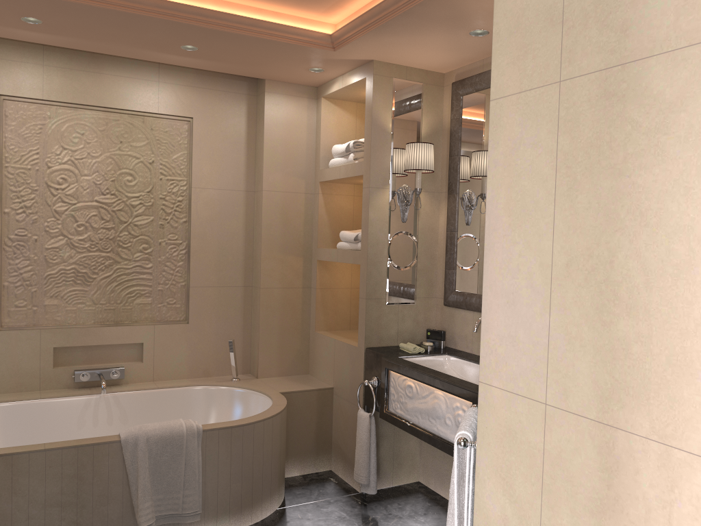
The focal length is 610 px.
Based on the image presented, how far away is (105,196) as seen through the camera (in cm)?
369

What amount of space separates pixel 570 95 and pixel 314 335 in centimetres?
314

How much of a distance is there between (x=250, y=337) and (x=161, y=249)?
0.84 m

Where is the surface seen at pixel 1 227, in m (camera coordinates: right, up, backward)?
(-1.97, 0.20, -3.43)

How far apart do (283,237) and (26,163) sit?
61.8 inches

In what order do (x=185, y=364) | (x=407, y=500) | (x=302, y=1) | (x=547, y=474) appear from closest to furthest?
(x=547, y=474) < (x=302, y=1) < (x=407, y=500) < (x=185, y=364)

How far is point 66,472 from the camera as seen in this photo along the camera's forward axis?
266cm

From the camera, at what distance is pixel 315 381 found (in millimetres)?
3997

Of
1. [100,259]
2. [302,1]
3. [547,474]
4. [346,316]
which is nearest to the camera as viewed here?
[547,474]

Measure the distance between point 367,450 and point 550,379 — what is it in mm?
2275

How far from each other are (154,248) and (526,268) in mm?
3039

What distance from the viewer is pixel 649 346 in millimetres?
1006

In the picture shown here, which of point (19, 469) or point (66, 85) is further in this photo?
point (66, 85)

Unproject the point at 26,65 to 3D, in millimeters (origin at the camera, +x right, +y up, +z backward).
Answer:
(-1832, 1116, -3431)

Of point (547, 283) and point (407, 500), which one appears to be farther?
point (407, 500)

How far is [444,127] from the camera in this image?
3.67 metres

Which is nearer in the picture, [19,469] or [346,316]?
[19,469]

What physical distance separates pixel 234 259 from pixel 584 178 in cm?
317

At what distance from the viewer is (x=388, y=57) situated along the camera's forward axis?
3.38 meters

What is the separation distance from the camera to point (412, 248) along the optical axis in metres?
3.62

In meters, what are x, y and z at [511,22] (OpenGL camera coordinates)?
(0.34, 0.52, -1.30)

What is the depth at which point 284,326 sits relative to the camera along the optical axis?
13.4ft

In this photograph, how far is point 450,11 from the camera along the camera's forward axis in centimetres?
268
